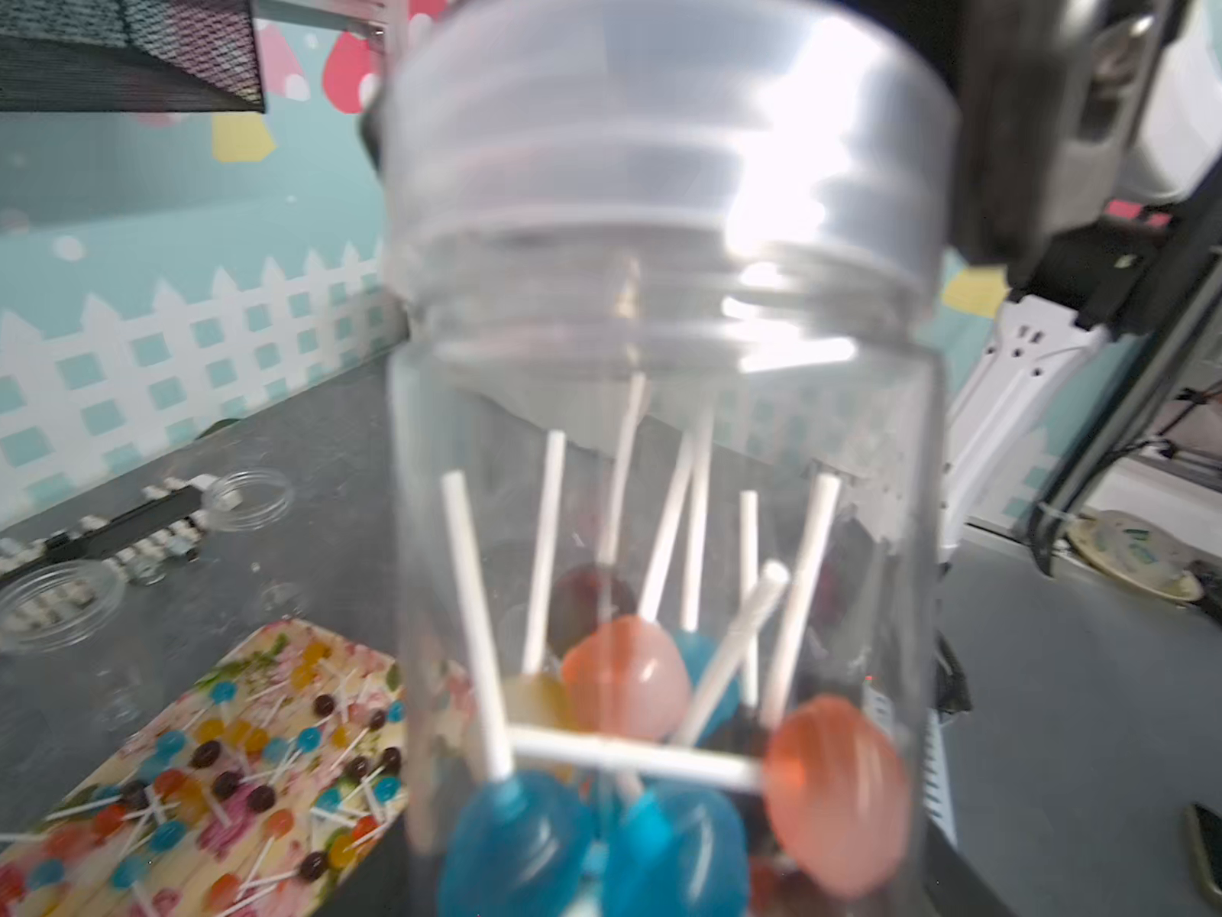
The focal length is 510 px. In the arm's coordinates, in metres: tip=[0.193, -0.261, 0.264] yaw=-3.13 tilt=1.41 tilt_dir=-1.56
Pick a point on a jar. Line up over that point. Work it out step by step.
Jar: pixel (665, 492)
Spot straight below the gripper: (659, 734)
Error right in the picture ≈ 0.001 m
Error up in the picture ≈ -0.001 m
Picture right, in the arm's axes = (cos(yaw), sin(yaw)) = (cos(-3.13), sin(-3.13)) = (-1.000, -0.012)
Picture up, in the arm's axes = (-sin(yaw), cos(yaw)) = (0.012, -1.000)
Move = error right · picture right + error up · picture up = 0.001 · (-1.000, -0.012) + (-0.001) · (0.012, -1.000) = (-0.001, 0.001) m
Goal = tip + move = (0.193, -0.261) + (-0.001, 0.001) = (0.192, -0.260) m
Distance to move = √((-0.001)² + 0.001²) = 0.001 m
Lined up to begin with (within 0.02 m)? 0.001 < 0.02, so yes
